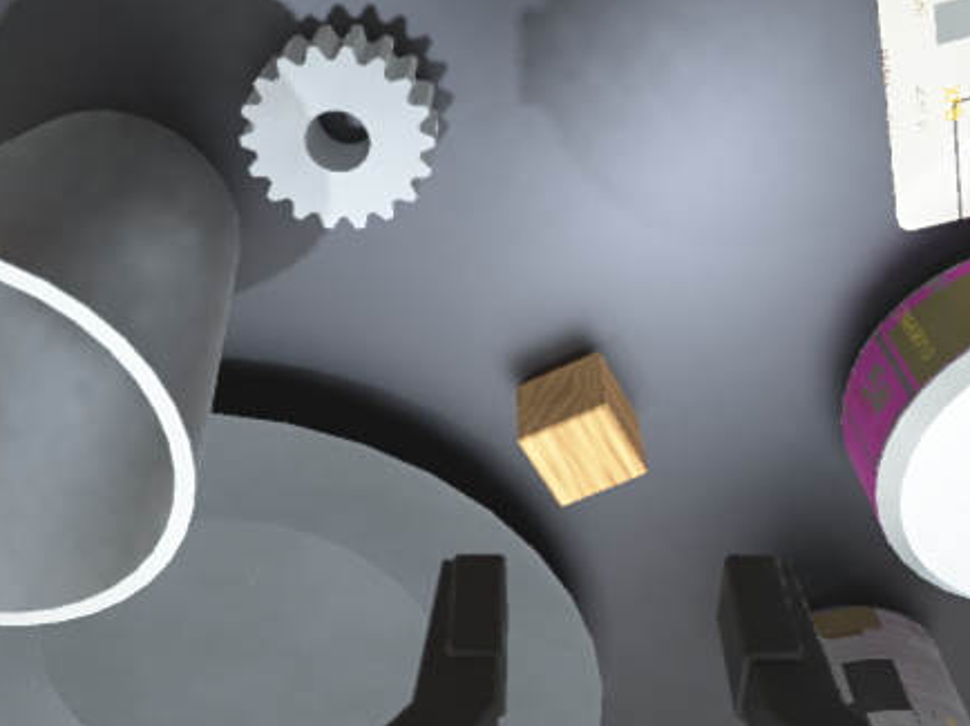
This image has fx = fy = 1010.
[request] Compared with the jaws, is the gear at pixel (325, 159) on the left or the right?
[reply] left
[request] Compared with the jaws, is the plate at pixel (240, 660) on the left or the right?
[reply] left
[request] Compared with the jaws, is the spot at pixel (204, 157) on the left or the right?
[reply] left
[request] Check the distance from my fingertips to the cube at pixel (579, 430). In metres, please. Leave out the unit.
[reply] 0.094
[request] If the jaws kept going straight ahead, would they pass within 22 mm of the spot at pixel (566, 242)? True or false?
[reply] True.
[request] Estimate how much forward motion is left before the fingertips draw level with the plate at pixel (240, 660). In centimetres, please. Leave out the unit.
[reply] 9.3
